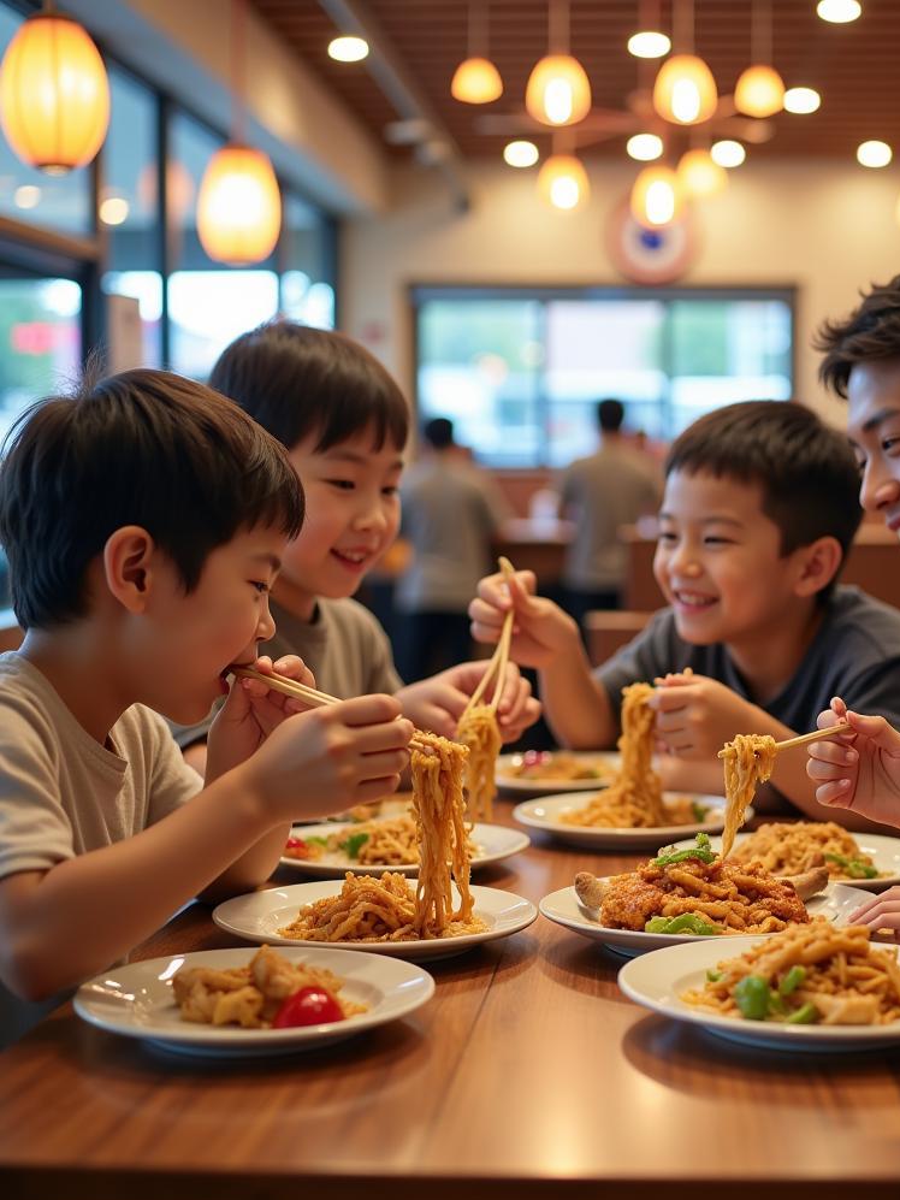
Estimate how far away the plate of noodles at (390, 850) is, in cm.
179.4
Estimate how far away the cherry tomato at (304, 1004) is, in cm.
113.4
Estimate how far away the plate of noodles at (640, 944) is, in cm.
148.8
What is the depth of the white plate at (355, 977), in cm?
119.2
